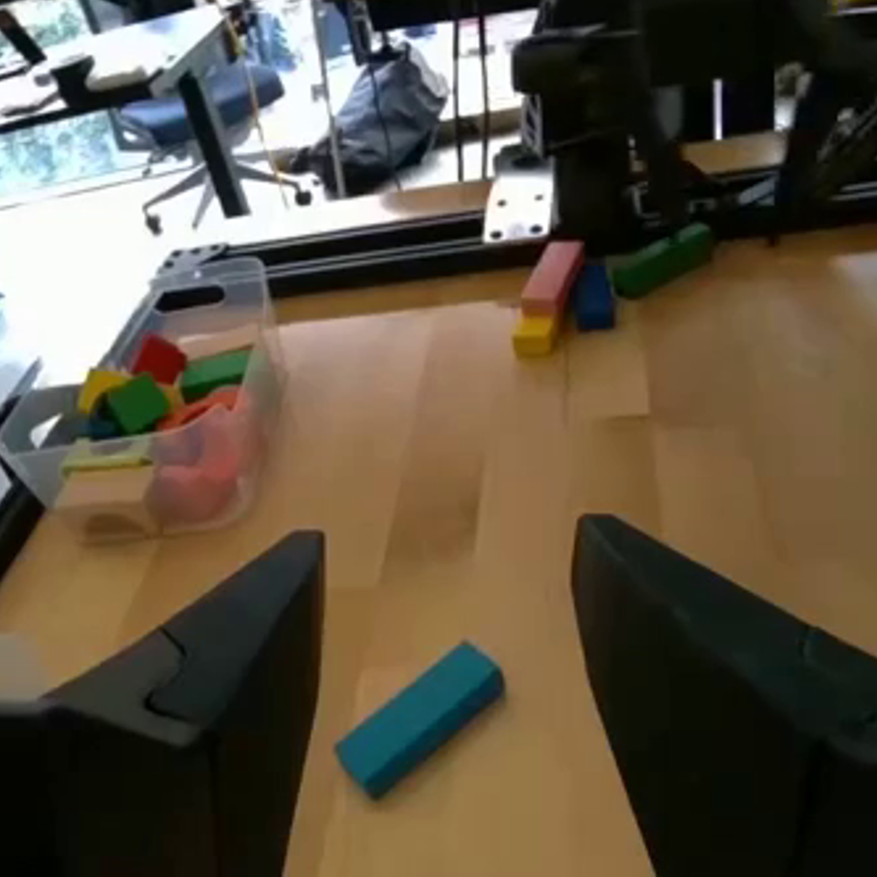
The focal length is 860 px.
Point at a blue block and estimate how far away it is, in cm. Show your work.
Location: (456, 688)
Edges: (351, 776), (490, 659)
Apparent span = sqrt((490 - 351)**2 + (776 - 659)**2) = 182 px
Actual span ~ 7.6 cm
Depth = focal length * actual span / apparent span = 860 * 7.6 / 182 = 35.9 cm
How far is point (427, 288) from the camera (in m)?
0.665
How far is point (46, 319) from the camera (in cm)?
290.5
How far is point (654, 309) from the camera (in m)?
0.565
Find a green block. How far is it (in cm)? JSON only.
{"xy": [680, 254], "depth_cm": 57.9}
